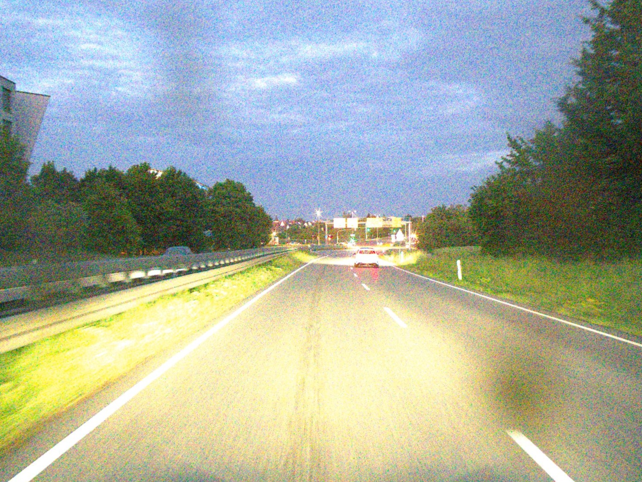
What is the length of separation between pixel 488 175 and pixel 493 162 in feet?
31.9

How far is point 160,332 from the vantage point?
10297mm

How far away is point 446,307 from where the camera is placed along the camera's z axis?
705 inches

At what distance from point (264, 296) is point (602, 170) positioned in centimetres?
2366

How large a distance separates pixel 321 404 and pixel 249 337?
4.98 meters

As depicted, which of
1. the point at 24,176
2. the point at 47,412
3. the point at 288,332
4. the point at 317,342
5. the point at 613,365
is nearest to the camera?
the point at 47,412

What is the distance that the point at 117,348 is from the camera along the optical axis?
321 inches

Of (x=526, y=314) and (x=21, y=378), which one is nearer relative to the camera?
(x=21, y=378)

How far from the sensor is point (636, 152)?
27.8 metres

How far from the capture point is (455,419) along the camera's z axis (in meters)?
6.29

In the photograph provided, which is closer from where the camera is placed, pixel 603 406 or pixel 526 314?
pixel 603 406

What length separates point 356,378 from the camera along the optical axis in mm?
8048

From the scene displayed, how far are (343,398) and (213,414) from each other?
4.51 feet

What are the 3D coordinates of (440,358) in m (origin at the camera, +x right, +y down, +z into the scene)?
(1.65, 1.55, 9.65)

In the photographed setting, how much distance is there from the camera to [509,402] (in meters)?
6.87

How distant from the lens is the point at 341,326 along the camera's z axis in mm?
13393

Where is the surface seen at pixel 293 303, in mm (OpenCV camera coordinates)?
(-740, 1589, 18842)

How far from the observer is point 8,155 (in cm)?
5056

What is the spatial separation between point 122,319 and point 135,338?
1.22 m

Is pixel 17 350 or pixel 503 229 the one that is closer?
pixel 17 350

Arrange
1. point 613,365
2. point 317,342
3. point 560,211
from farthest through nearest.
point 560,211 > point 317,342 > point 613,365

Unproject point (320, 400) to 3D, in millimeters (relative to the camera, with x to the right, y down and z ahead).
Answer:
(-3, 1492, 6887)

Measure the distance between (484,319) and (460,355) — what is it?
5.18 metres
